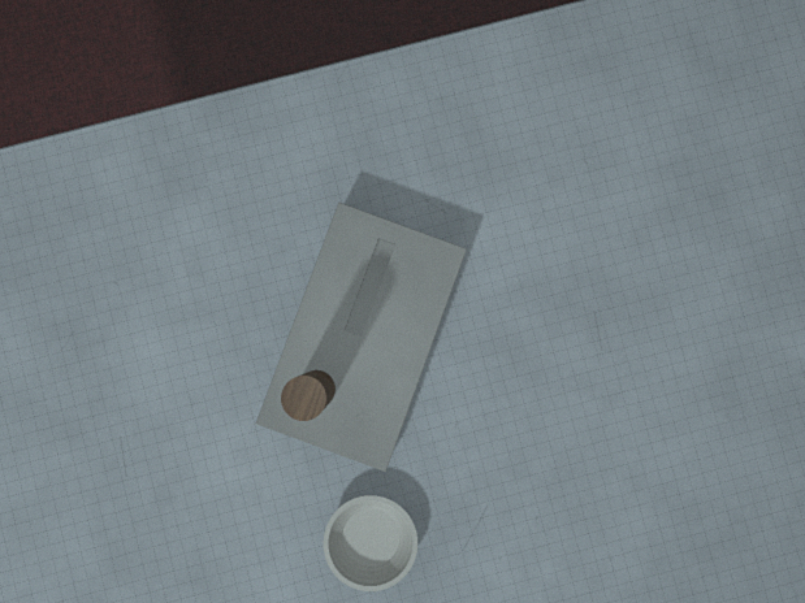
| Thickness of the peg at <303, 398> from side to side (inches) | 1.0 |
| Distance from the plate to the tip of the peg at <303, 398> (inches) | 2.6 |
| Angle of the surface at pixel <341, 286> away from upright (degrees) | 90 |
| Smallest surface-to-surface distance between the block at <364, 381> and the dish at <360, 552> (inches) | 0.7 |
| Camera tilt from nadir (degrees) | 4 |
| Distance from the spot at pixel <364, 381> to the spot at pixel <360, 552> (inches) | 4.8 |
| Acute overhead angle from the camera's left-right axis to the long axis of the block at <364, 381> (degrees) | 70 |
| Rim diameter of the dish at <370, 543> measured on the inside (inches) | 2.2 |
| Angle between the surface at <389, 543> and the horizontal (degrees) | 0 |
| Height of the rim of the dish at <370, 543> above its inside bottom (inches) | 0.5 |
